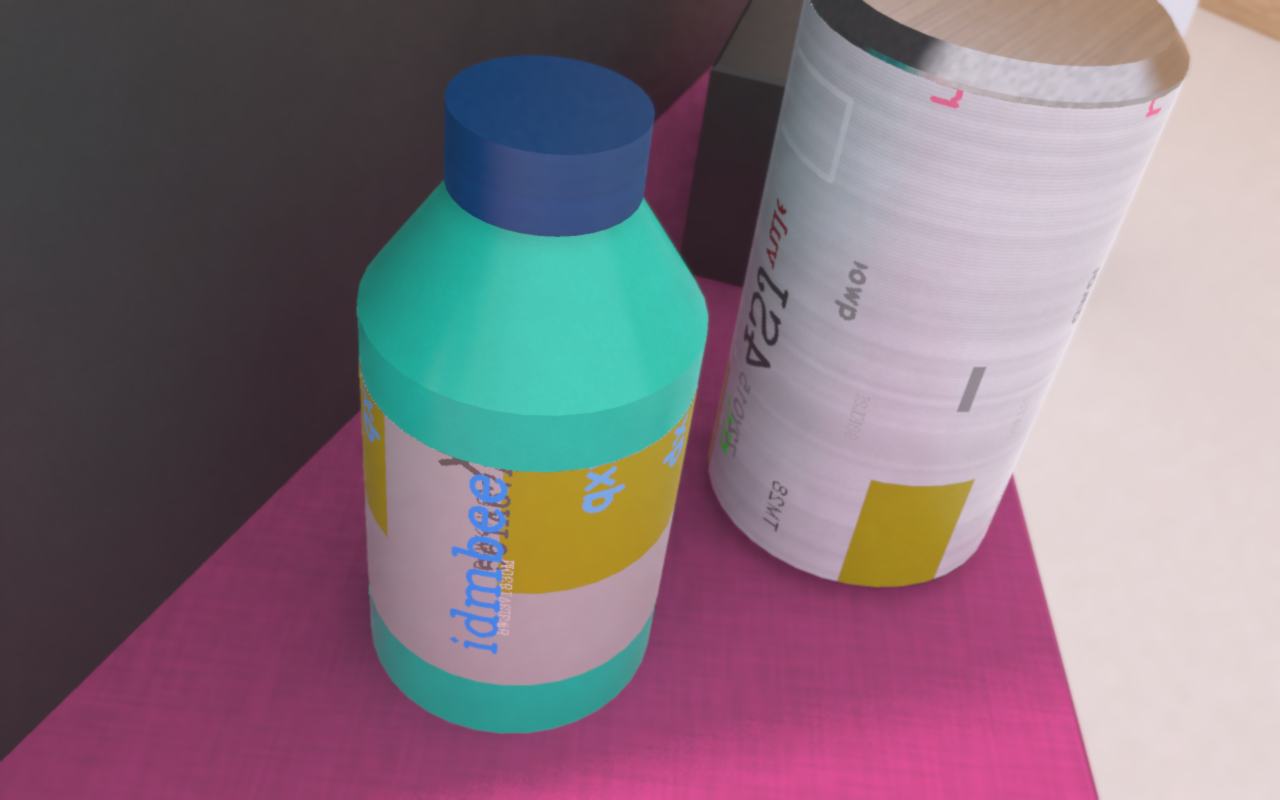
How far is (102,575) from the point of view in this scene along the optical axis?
21.7 cm

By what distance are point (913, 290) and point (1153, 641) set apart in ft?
4.460

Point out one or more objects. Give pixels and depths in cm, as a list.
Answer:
- bottle [526,402]: 17.4 cm

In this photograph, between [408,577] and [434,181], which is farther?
[434,181]

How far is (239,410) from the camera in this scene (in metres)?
0.239

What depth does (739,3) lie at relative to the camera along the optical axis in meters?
0.459

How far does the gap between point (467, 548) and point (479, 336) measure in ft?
0.128

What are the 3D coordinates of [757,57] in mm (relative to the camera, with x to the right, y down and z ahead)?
(30, -89, 312)

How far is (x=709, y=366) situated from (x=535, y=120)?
15.5 cm

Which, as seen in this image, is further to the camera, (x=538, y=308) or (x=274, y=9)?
(x=274, y=9)

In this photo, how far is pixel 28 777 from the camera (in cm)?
20.7

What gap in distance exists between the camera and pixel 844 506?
0.243 meters

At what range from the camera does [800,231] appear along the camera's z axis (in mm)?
219

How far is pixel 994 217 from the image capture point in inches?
7.79

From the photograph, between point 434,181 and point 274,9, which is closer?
point 274,9

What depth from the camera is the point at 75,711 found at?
0.218 meters

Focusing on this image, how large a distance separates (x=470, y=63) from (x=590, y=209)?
12.4 cm

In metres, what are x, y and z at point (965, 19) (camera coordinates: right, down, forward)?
(0.052, -0.061, 0.195)
